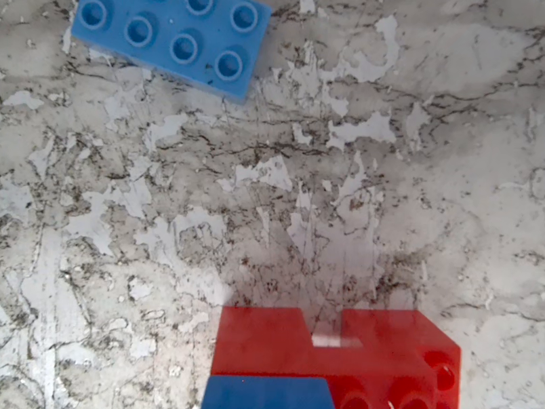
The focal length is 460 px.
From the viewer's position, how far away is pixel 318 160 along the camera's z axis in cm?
18.0

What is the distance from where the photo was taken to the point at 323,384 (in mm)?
109

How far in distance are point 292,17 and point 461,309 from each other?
5.01 inches

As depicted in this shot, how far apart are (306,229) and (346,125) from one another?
41mm

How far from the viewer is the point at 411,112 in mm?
181

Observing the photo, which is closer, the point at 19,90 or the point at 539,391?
the point at 19,90

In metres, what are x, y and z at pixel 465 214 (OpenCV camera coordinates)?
(0.077, 0.004, 0.185)

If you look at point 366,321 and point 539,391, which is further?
point 539,391

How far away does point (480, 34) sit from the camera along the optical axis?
0.591 ft

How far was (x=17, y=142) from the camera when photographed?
17.3 cm

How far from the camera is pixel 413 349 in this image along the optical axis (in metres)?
0.145

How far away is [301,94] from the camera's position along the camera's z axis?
178mm

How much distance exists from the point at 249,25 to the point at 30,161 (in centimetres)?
9.7

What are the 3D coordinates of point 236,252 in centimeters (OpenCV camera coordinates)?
(-1.4, 1.8, 18.1)

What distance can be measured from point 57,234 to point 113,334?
4.3cm

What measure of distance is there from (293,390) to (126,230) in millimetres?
101

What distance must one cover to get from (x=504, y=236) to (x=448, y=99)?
0.056m

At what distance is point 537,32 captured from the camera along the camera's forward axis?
181 millimetres

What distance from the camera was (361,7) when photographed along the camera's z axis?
0.177 m

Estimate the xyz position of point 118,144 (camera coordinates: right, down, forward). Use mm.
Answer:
(-60, -22, 175)
